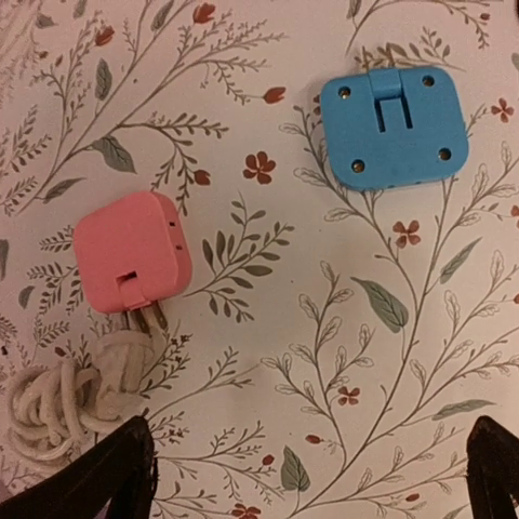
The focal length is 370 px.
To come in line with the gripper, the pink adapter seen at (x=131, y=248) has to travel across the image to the right.
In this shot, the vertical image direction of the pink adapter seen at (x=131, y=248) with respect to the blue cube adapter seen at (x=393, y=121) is down.
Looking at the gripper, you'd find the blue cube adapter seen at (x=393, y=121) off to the right in this shot.
